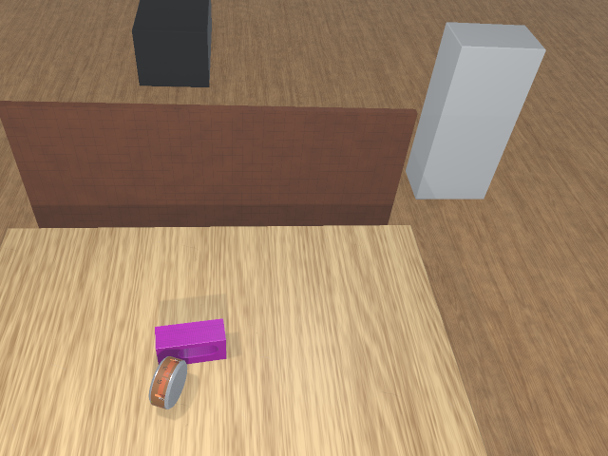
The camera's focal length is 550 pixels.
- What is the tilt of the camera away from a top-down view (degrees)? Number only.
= 46
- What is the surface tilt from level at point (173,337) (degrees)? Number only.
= 0
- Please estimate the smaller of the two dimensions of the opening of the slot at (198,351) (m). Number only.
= 0.032
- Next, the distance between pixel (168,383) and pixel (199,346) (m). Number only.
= 0.102
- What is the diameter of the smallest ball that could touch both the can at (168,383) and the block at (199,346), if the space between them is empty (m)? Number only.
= 0.013
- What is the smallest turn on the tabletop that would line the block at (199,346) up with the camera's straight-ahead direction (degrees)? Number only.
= 73
